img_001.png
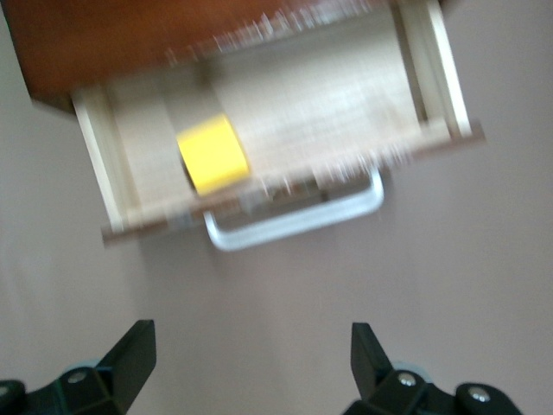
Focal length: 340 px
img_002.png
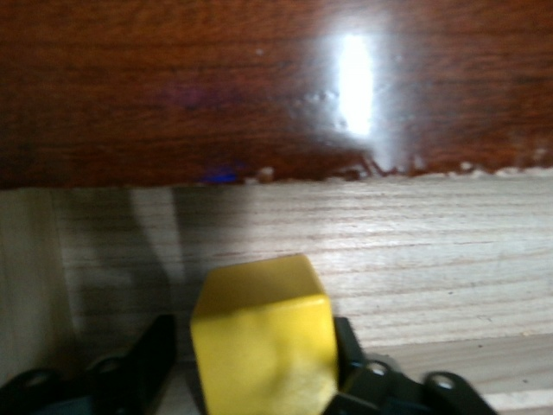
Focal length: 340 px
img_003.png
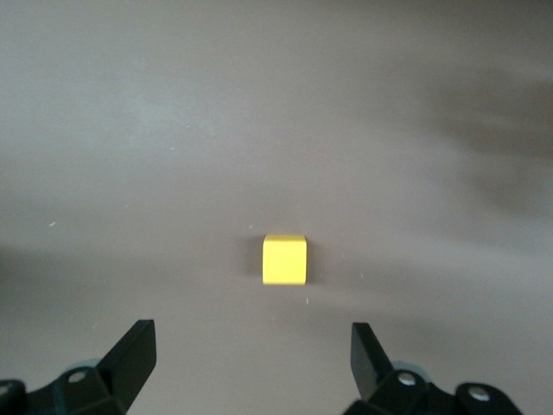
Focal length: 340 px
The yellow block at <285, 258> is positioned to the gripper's right.
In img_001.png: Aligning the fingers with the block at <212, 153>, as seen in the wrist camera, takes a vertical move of 9.2 centimetres up.
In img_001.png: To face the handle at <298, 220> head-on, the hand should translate 3.6 centimetres right and 2.1 centimetres up.
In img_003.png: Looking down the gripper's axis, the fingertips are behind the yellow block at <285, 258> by 22.1 centimetres.
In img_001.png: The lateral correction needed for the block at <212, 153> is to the left.
